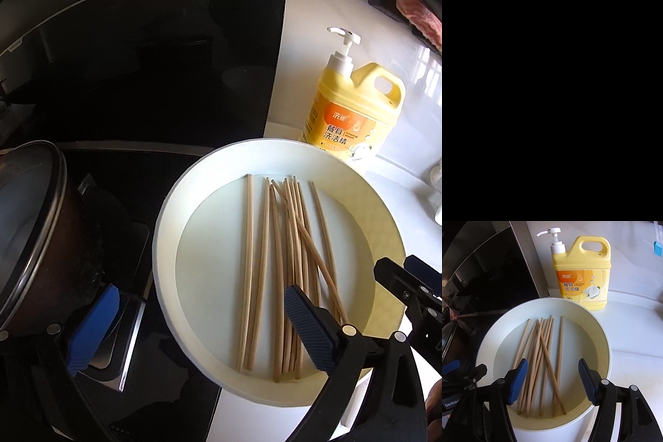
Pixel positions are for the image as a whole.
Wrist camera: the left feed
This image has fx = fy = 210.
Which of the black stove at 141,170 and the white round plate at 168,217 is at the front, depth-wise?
The white round plate, by the look of it.
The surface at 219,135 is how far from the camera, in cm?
I'd say 30.5 cm.
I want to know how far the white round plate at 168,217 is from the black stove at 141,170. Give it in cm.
16.8 cm
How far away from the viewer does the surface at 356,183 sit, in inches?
The camera is 9.3 in from the surface at 356,183.
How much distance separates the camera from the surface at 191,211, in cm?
Roughly 24.1 cm.
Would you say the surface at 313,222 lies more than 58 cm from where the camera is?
no
